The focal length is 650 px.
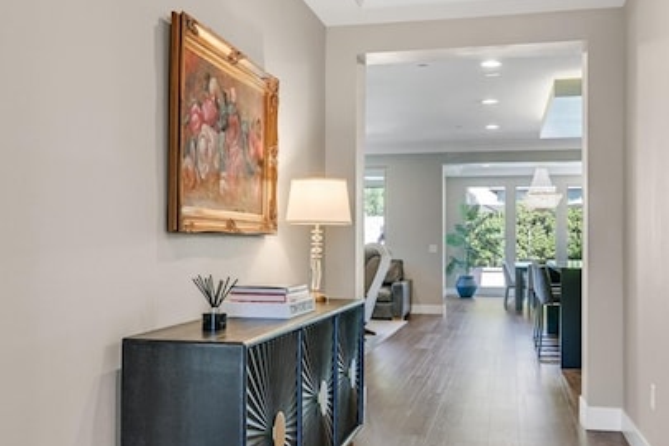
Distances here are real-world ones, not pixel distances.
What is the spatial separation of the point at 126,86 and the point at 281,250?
5.17 feet

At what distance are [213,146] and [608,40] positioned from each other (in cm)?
269

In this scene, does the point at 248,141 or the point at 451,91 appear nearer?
the point at 248,141

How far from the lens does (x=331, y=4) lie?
4.01 metres

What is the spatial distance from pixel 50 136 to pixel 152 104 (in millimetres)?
541

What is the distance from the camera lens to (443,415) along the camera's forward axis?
4.26 m

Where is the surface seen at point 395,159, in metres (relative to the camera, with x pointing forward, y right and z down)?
(11.03, 1.04, -1.07)

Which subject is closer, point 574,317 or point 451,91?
point 574,317

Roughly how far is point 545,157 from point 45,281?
32.1 feet

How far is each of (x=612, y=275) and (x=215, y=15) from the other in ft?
9.05

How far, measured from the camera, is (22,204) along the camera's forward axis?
5.41 ft

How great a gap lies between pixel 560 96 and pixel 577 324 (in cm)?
234

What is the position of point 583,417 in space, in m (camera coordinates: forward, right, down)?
(4.03, 1.57, 1.22)

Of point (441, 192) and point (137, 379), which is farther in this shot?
point (441, 192)

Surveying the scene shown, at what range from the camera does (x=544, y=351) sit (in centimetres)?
679

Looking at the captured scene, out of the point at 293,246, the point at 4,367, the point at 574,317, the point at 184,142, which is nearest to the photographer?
the point at 4,367

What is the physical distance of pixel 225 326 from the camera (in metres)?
2.25

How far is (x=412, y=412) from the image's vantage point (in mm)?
4370

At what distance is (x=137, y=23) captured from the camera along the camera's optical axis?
2.19 meters

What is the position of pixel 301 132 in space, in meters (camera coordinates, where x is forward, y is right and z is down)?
(3.91, -0.19, -0.53)

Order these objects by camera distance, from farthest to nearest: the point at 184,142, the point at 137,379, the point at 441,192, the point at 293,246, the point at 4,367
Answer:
1. the point at 441,192
2. the point at 293,246
3. the point at 184,142
4. the point at 137,379
5. the point at 4,367

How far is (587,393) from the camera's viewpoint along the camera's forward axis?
4.01m

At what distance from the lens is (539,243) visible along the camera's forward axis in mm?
13238
